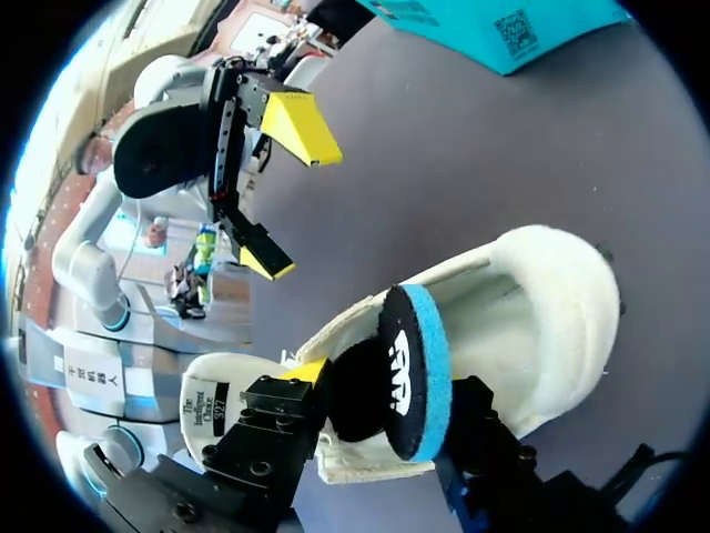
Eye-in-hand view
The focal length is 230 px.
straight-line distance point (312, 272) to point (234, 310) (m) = 1.977
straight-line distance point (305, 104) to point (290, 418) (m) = 0.126
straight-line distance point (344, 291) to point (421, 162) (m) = 0.160
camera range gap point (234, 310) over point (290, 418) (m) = 1.812
